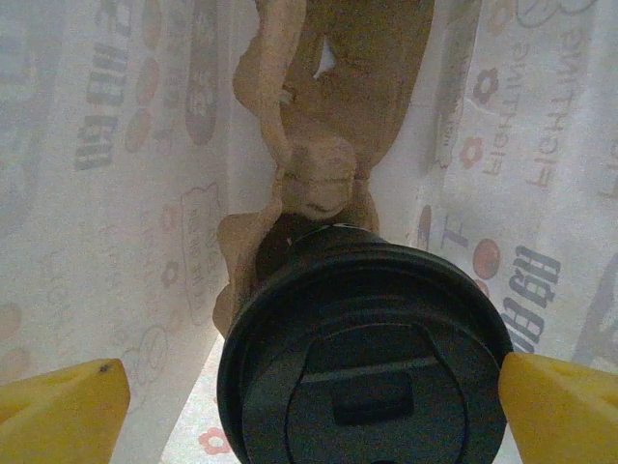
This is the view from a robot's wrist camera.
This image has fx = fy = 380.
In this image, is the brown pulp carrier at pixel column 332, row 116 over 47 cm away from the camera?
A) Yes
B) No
B
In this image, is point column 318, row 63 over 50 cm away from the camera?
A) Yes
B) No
B
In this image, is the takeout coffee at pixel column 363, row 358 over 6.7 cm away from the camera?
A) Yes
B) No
A
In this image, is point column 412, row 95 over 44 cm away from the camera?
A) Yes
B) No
B
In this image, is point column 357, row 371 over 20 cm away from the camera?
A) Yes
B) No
B
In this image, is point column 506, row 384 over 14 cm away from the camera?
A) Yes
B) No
B
